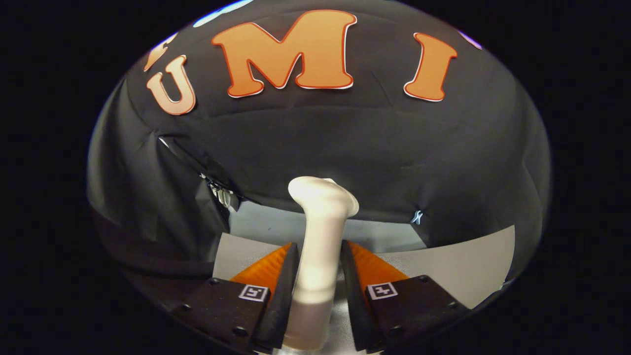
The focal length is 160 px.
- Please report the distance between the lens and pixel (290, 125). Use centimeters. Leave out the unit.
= 30.6
